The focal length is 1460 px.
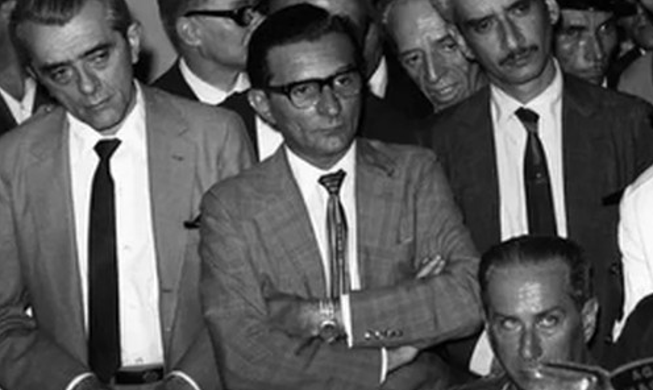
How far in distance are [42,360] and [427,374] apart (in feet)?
3.24

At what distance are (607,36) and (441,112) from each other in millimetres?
911

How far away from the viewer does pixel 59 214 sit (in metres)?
3.86

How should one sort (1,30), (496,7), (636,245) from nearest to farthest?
(636,245) → (496,7) → (1,30)

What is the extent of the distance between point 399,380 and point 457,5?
1.16 m

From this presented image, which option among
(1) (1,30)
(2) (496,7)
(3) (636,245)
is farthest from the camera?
(1) (1,30)

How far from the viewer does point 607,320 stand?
149 inches

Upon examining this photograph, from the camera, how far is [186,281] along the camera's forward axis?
3.84 m

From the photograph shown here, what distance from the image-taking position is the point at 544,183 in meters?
3.93

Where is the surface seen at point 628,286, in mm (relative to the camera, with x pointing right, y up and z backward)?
(717, -217, -3437)

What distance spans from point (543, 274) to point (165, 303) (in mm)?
1034

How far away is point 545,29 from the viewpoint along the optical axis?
159 inches

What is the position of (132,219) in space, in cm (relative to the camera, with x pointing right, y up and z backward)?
(-51, -6, -387)

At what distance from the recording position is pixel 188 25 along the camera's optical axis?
5.07 metres

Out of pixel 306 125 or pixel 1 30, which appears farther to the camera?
pixel 1 30

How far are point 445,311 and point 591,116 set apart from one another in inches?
31.8

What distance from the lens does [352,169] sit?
373 cm

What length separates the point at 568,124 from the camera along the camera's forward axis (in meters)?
3.98

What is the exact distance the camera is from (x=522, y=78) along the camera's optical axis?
398cm

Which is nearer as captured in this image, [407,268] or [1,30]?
[407,268]

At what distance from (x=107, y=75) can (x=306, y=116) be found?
1.88 feet

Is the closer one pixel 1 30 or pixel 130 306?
pixel 130 306

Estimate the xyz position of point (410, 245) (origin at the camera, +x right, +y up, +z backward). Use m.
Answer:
(0.21, -0.13, -3.68)
